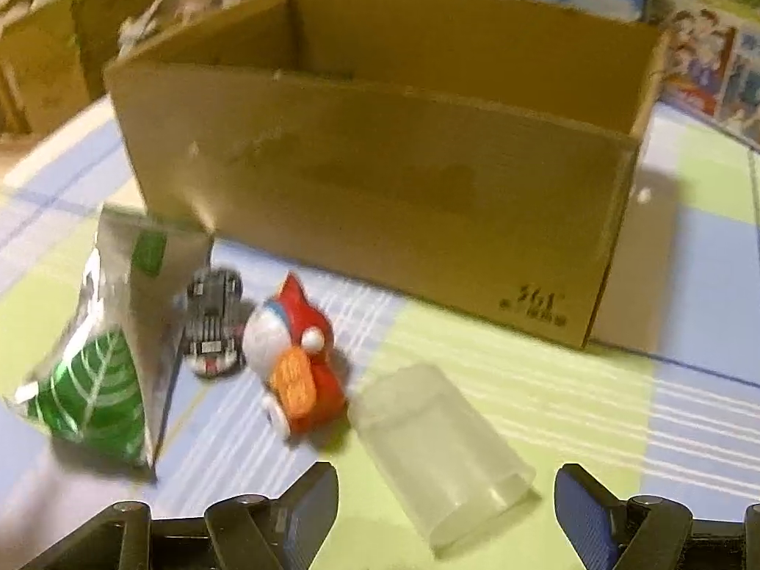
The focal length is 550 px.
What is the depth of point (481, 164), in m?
0.233
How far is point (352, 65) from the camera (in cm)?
44.4
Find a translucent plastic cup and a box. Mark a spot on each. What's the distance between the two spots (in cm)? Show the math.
Translucent plastic cup: pixel (446, 463), depth ≈ 21.8 cm
Box: pixel (446, 148), depth ≈ 23.4 cm
Difference across the image ≈ 13.5 cm
Depth difference = 23.4 - 21.8 = 1.6 cm
Straight-line distance = sqrt(difference across the image^2 + depth difference^2) = sqrt(13.5^2 + 1.6^2) = 13.6 cm
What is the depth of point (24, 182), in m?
0.420
